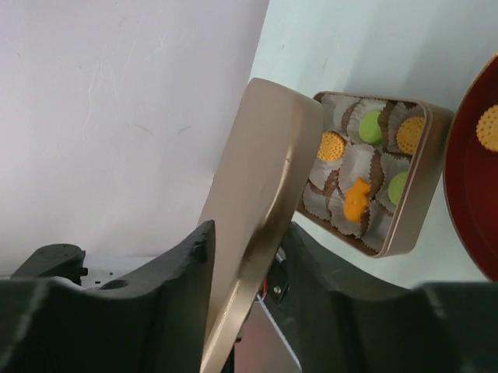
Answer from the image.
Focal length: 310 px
> To swap the places of the orange cookie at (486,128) and the lid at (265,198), which way in the image must the orange cookie move, right or left?
1) left
2) right
1
> If this photo were flipped horizontally, left to right, would the orange cookie be on the right or left side of the lid?
1) right
2) left
2
